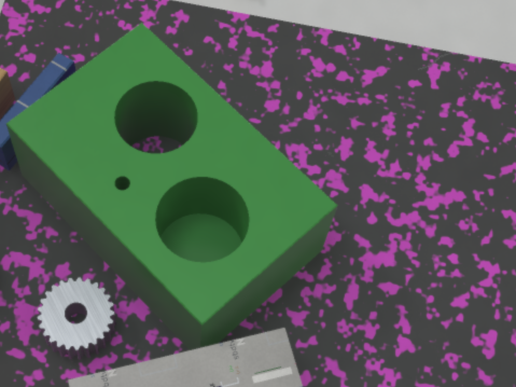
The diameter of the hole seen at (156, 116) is 0.04 metres.
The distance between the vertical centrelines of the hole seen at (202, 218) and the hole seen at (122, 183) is 0.04 metres.
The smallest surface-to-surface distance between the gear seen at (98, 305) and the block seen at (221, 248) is 0.01 metres.
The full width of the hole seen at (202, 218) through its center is 0.04 metres.
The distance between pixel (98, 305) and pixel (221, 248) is 0.06 metres.
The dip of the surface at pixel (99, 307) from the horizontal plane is 0°.
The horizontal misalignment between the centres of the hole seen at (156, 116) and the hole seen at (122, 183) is 0.03 metres.
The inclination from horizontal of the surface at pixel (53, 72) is 1°.
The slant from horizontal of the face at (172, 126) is 90°.
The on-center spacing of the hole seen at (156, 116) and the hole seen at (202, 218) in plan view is 0.05 metres.
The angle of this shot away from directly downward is 26°.
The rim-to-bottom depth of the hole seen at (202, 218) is 0.04 metres.
